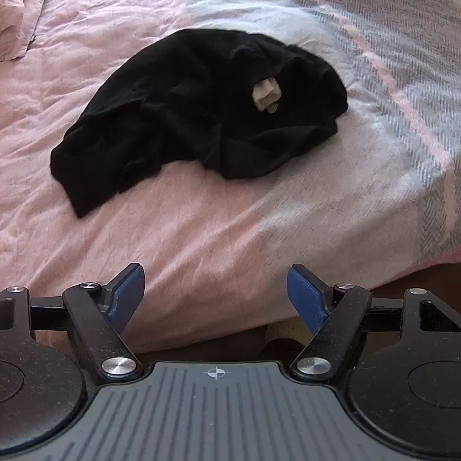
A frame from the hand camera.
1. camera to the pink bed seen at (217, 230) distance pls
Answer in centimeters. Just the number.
41
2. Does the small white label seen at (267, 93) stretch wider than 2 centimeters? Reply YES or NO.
YES
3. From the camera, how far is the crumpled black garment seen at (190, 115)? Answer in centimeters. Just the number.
45
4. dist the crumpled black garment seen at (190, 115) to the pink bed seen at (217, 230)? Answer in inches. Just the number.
6
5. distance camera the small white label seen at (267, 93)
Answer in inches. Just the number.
17
